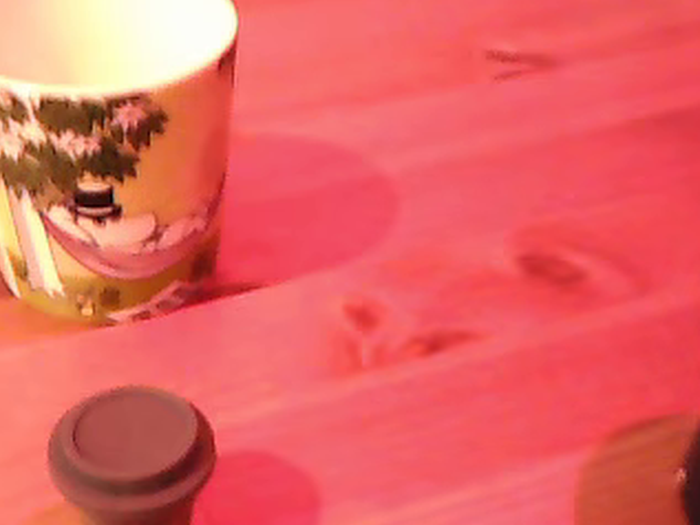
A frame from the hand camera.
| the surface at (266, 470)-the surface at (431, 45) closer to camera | surface at (266, 470) |
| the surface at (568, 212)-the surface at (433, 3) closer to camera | surface at (568, 212) |
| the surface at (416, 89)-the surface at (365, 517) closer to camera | surface at (365, 517) |
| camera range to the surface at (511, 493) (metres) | 0.260 |
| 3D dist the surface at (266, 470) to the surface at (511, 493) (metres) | 0.063 |
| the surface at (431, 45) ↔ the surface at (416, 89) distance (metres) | 0.041 |
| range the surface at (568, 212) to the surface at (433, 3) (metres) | 0.172 |
